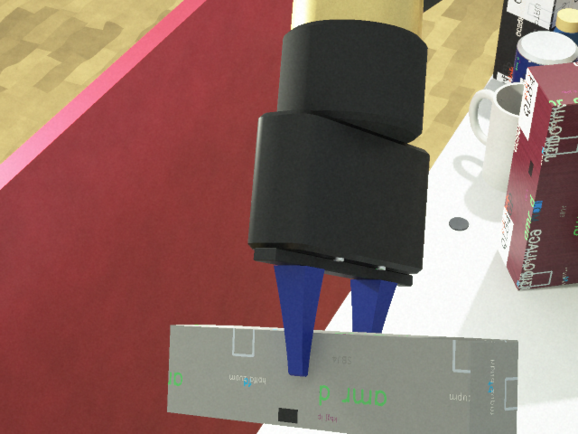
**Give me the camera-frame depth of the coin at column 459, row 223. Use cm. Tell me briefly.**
Looks like 123.0 cm.

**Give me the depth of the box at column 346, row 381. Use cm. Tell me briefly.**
Looks like 53.4 cm.

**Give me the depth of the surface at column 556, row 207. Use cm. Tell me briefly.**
Looks like 109.3 cm.

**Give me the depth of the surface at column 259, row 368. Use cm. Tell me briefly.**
Looks like 56.8 cm.

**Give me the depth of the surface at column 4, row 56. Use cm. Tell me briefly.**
Looks like 309.2 cm.

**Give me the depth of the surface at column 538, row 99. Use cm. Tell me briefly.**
Looks like 104.4 cm.

